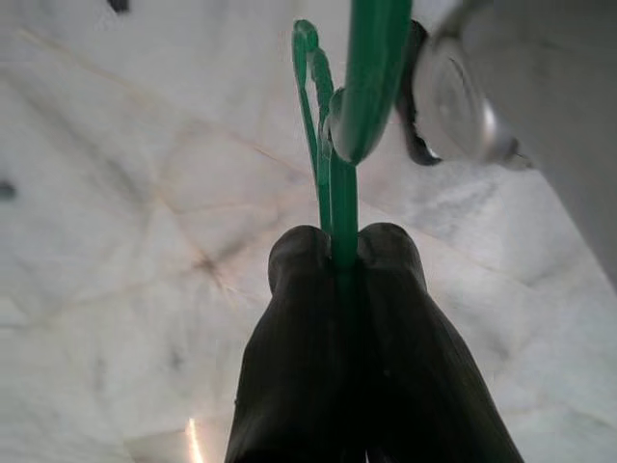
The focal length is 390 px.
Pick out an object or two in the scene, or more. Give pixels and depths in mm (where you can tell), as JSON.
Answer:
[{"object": "marble floor", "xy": [116, 240], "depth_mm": 679}, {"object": "green hanger", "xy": [336, 136]}]

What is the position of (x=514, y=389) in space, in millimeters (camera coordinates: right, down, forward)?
(366, 279, 696)

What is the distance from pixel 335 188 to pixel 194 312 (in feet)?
2.210

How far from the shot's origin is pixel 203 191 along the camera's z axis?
24.44 inches

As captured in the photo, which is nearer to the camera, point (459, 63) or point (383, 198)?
point (459, 63)

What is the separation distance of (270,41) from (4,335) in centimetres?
82.0

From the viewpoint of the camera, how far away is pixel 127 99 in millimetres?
584

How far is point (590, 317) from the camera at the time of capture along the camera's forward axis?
2.100 ft

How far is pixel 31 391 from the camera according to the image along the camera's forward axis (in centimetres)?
84.1

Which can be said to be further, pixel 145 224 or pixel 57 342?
pixel 57 342

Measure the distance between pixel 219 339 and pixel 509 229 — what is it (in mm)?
533

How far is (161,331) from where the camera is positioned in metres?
0.732

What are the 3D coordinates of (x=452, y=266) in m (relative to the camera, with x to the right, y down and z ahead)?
(0.229, 0.052, 0.628)

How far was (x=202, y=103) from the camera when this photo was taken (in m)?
0.573

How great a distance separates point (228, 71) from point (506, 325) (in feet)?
2.002

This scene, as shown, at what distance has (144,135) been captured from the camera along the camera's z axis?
1.969 feet

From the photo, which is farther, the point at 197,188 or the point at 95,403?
the point at 95,403

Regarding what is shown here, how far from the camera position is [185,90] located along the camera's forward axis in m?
0.569
